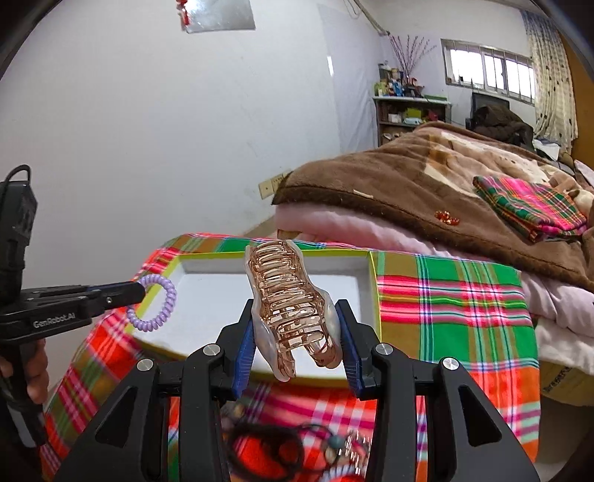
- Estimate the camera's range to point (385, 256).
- 28.5 cm
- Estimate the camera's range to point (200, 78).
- 72.7 cm
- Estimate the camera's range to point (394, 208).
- 37.8 cm
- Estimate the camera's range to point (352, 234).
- 40.2 cm
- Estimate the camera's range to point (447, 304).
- 20.5 cm
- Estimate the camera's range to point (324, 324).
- 9.6 cm
